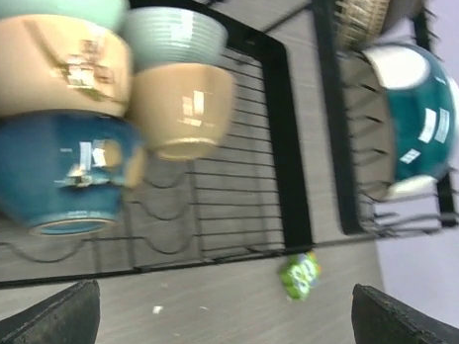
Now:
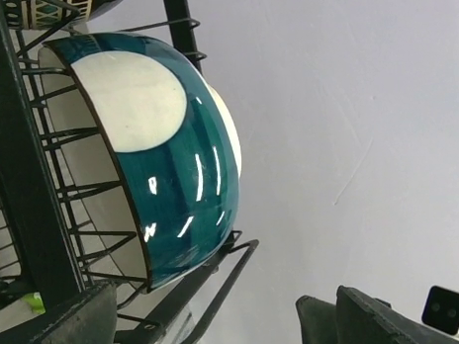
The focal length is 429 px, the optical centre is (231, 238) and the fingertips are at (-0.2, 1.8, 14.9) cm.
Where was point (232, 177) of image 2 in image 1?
[454, 134]
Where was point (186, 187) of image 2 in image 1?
[422, 125]
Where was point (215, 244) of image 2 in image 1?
[435, 172]
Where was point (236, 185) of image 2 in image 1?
[456, 141]
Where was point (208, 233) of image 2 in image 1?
[431, 163]
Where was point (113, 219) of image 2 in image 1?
[373, 143]
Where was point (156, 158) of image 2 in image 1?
[407, 100]
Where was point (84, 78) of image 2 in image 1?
[371, 57]
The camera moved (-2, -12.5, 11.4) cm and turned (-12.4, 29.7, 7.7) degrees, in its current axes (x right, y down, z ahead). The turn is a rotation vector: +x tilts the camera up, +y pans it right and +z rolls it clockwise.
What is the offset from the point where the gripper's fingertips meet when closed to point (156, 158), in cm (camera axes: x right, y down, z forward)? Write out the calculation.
In image 1: (407, 100)
Lens distortion: small
With the camera's turn undone = (407, 100) rotated by (12.4, -29.7, -7.7) degrees = (153, -9)
Shift in y = -9 − 158 = -167 px
Pixels from centre = -9 − 238 = -247 px
Depth = (focal length × move down − pixels from centre × move ahead) / shift = (429 × (-12.5) − (-247) × 11.4) / (-167) = (-5362.5 − (-2815.8)) / (-167) = -2546.7 / (-167) = 15.2 cm
Right of the camera = (x − centre x) × depth / focal length = (156 − 231) × 15.2 / 429 = -2.7 cm
Down from the camera = (y − centre y) × depth / focal length = (158 − 238) × 15.2 / 429 = -2.8 cm
From the fingertips = (right, down, depth) − fingertips = (-2.7, -2.8, 15.2) − (-0.2, 1.8, 14.9) = (-2.5, -4.6, 0.3) cm
If I closed now, would that point be between the fingertips? no
